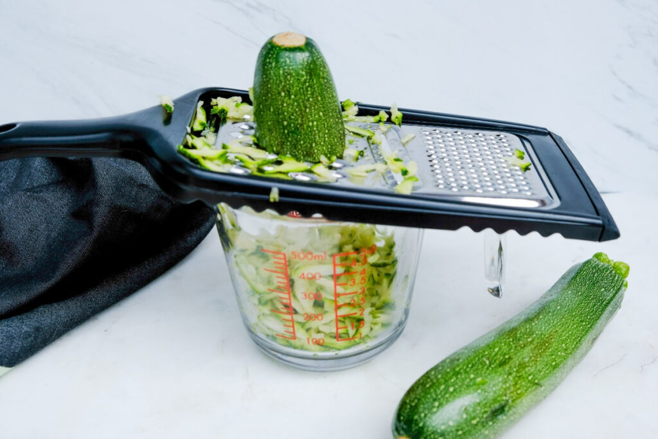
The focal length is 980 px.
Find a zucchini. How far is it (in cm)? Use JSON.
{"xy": [297, 101], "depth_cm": 49.7}
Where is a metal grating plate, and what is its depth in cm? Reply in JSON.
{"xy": [442, 164], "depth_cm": 51.4}
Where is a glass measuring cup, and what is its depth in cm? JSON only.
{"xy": [320, 285], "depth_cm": 50.8}
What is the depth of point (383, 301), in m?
0.532
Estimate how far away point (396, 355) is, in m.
0.560
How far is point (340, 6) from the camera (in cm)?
68.1
